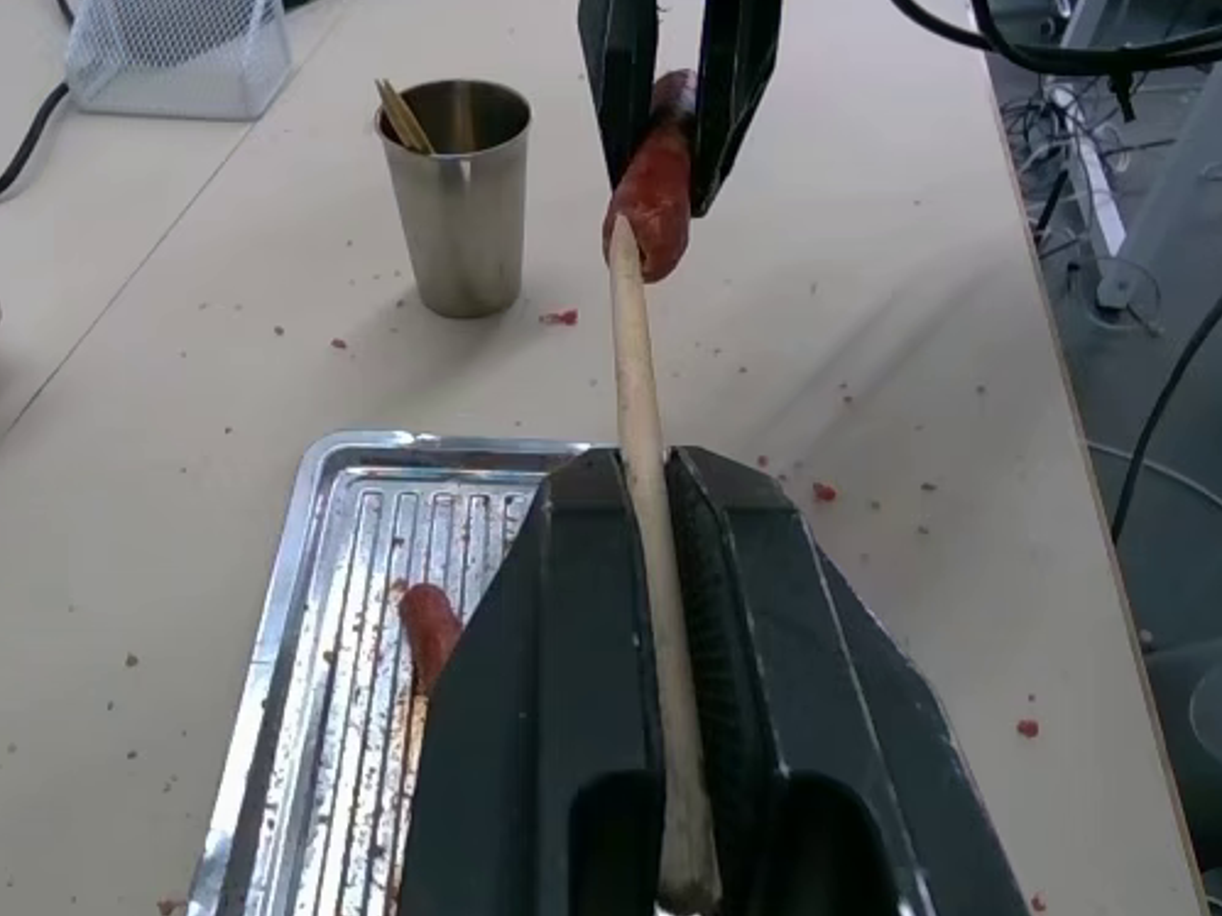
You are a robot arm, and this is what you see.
### What's the biggest dimension of the small grey tapered metal cup @ 461,194?
Options: 95 mm | 58 mm | 35 mm
95 mm

### Edge to edge, how wide is the small grey tapered metal cup @ 461,194?
Options: 86 mm | 146 mm | 50 mm
50 mm

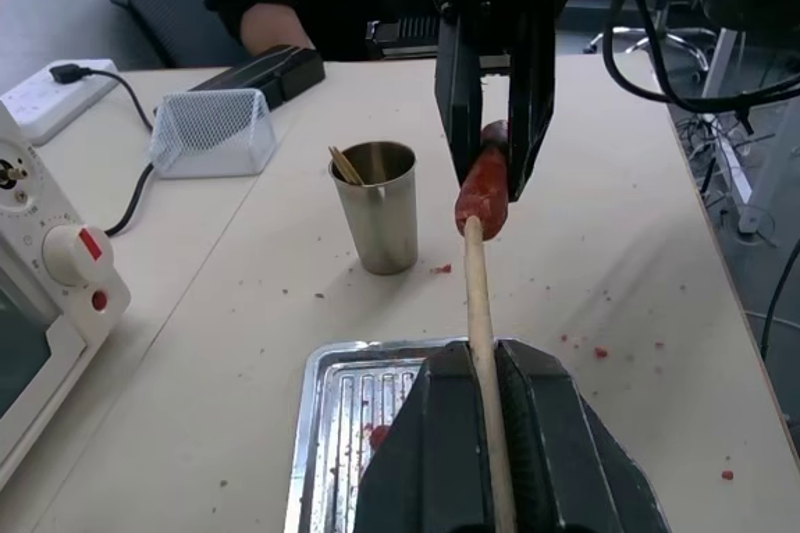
### What's the biggest dimension of the cup @ 377,203?
Options: 94 mm | 163 mm | 55 mm
94 mm

### Edge to edge, how wide is the cup @ 377,203?
Options: 31 mm | 50 mm | 19 mm
50 mm

